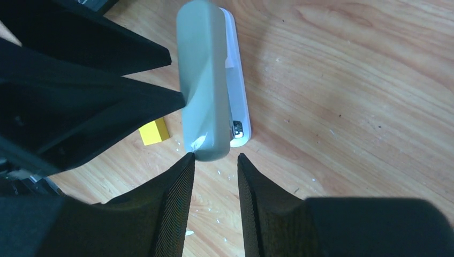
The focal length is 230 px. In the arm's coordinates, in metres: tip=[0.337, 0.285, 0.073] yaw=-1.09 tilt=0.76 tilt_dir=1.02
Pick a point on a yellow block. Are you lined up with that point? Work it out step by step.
Yellow block: pixel (153, 131)
Spot straight below the gripper: (215, 157)
Error right in the picture: about -0.089 m
Error up in the picture: about -0.002 m
Picture right, in the arm's axes = (cos(yaw), sin(yaw)) = (cos(-1.09), sin(-1.09)) = (0.462, -0.887)
Picture up, in the arm's axes = (-sin(yaw), cos(yaw)) = (0.887, 0.462)
Move = error right * picture right + error up * picture up = -0.089 * (0.462, -0.887) + (-0.002) * (0.887, 0.462) = (-0.043, 0.078) m
New position = tip + move = (0.337, 0.285) + (-0.043, 0.078) = (0.294, 0.363) m
Distance to move = sqrt((-0.043)^2 + 0.078^2) = 0.089 m
Lined up (within 0.02 m)? 0.089 >= 0.02, so no
